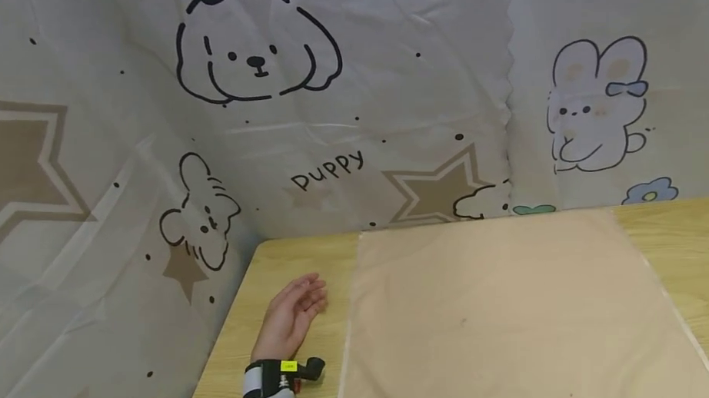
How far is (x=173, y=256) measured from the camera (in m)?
0.633

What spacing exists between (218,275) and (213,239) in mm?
75

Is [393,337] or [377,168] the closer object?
[393,337]

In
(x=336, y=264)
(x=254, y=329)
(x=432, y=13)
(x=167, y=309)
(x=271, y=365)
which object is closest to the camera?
(x=432, y=13)

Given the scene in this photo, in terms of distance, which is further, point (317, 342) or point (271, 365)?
point (317, 342)

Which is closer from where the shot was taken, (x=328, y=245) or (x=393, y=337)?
(x=393, y=337)

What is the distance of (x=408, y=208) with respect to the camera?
0.720m

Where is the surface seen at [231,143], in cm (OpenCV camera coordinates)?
(-20.3, -10.2, 66.1)

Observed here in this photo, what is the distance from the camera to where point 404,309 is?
24.19 inches

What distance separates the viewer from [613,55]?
1.616 ft

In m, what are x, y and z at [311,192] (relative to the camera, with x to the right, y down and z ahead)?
(-0.078, -0.014, 0.719)

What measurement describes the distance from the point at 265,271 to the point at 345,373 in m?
0.299

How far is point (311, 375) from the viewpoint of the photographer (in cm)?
53.0

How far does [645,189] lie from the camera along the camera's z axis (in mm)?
636

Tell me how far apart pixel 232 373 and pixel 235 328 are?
3.54 inches

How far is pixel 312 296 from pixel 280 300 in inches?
2.69

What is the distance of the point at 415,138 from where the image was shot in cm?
61.3

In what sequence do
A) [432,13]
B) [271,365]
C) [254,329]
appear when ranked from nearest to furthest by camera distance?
[432,13], [271,365], [254,329]

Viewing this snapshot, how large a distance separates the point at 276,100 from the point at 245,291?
0.400 meters

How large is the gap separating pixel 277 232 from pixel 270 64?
1.326ft

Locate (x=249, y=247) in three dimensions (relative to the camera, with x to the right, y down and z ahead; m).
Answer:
(-0.219, 0.114, 0.831)

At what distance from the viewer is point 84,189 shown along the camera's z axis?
1.657 ft

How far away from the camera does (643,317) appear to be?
0.505m
